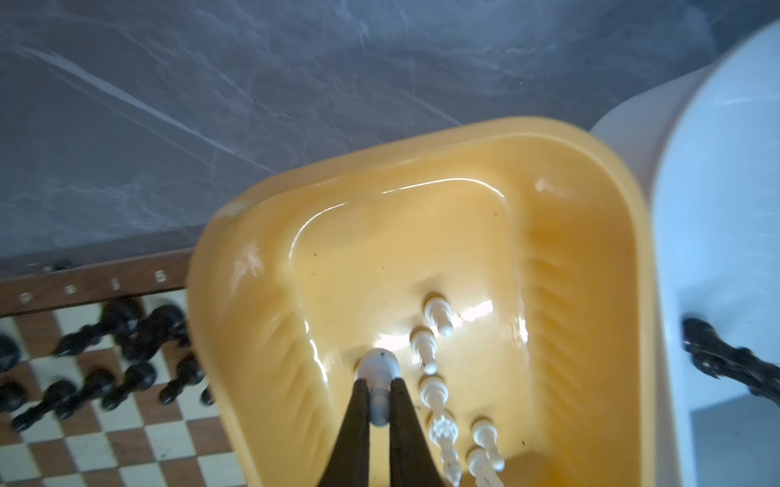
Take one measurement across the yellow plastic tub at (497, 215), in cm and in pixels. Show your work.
True span ≈ 16.3 cm
Edge pixels: (189, 302), (654, 302)
Span in pixels = 654 - 189 = 465 px
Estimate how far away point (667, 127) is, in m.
0.087
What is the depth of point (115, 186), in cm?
15.2
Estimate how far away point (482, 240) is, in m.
0.156
